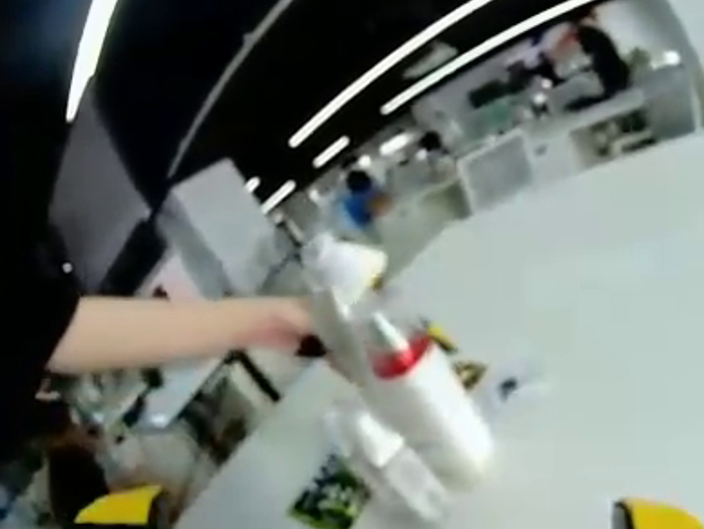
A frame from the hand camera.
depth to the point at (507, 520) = 20 cm.
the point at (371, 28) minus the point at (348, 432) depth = 360 cm.
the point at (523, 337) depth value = 40 cm.
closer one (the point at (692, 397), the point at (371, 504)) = The point at (692, 397).
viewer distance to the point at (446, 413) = 25 cm.
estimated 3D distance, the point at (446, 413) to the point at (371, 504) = 13 cm.
